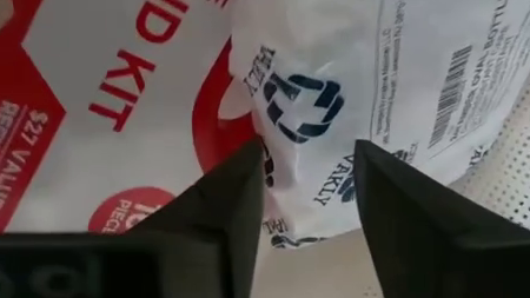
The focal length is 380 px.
Viewed through the wrist-mounted camera, the white printed packet seen at <398, 7> is displaced vertically from the gripper's boresight by 4.3 cm up.
The lateral correction needed for the white printed packet seen at <398, 7> is to the right.
